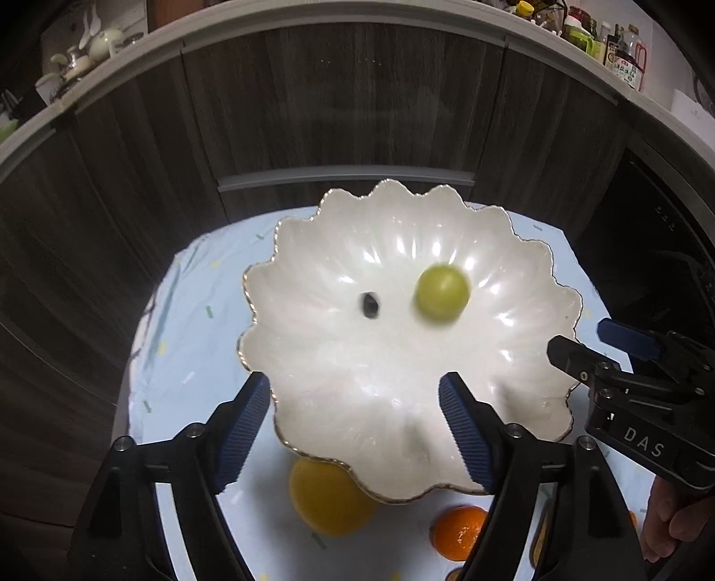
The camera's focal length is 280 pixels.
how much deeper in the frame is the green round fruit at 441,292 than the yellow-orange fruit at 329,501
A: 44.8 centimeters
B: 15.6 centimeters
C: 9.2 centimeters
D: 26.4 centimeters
C
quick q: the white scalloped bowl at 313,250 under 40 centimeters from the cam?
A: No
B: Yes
B
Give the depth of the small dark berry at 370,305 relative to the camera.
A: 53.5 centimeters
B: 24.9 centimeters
B
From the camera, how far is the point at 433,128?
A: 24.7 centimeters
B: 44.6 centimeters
B
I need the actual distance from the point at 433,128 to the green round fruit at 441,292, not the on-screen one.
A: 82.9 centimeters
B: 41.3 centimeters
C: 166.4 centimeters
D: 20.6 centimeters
B
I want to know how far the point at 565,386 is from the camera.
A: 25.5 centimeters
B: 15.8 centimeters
B
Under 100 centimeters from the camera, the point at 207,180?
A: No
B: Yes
B
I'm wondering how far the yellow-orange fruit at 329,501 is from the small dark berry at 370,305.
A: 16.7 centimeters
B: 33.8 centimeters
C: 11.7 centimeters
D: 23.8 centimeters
A
